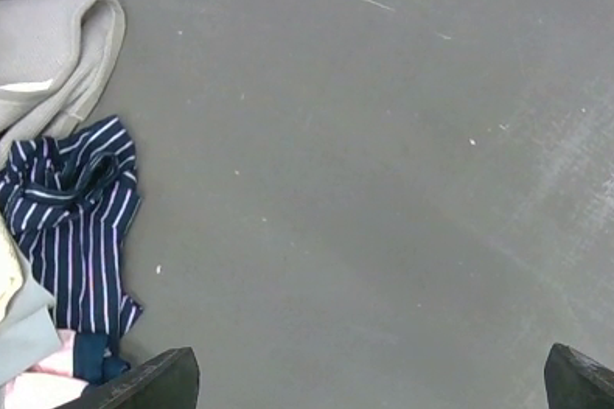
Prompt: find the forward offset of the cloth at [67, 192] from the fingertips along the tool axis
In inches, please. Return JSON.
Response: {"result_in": 5.1}

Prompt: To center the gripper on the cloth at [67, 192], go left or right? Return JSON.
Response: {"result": "left"}

